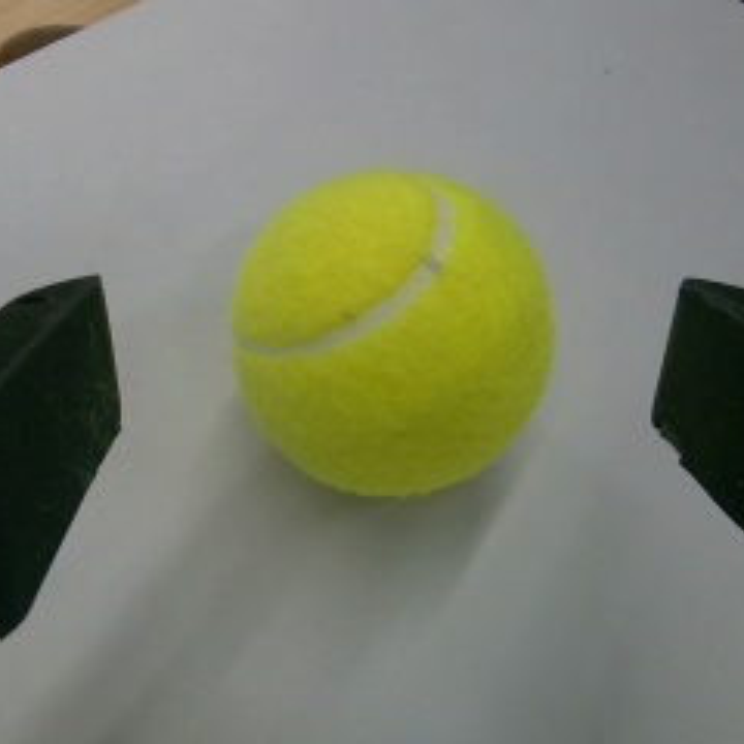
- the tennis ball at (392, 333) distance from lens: 111 mm
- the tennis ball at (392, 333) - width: 61 mm
